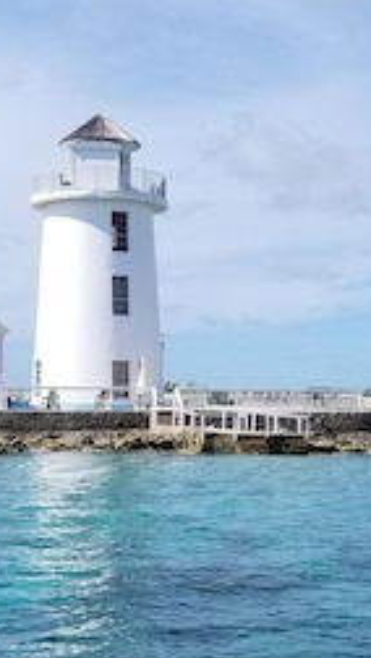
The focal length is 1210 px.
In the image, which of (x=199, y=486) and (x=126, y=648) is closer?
(x=126, y=648)

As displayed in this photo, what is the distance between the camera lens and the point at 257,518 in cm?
2086

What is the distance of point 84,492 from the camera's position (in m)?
25.8

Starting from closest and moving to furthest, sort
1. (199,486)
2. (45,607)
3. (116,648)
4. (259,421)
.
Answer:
1. (116,648)
2. (45,607)
3. (199,486)
4. (259,421)

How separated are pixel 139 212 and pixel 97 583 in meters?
31.6

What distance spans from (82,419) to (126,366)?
4.04 metres

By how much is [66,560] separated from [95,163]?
2982cm

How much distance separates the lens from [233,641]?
414 inches

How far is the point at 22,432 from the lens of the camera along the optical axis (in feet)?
134

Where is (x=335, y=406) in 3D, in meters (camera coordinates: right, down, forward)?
(5.55, 2.87, 44.75)

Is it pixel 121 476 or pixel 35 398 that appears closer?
pixel 121 476

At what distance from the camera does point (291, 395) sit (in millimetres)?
44837

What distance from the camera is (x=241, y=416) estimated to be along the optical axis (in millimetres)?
41401

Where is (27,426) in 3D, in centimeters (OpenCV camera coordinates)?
(-535, 332, 4083)

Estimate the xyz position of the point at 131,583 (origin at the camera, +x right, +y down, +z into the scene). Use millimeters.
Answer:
(-621, 2951, 13823)

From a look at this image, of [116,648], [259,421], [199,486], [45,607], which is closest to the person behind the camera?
[116,648]

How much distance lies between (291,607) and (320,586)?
1.55 meters

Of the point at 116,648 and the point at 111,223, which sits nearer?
the point at 116,648

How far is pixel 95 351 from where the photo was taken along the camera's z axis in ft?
144

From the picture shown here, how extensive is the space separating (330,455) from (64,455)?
8.78m

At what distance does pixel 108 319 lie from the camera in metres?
43.8

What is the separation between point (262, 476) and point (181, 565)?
50.8 ft

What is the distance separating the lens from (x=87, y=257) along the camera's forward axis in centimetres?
4377
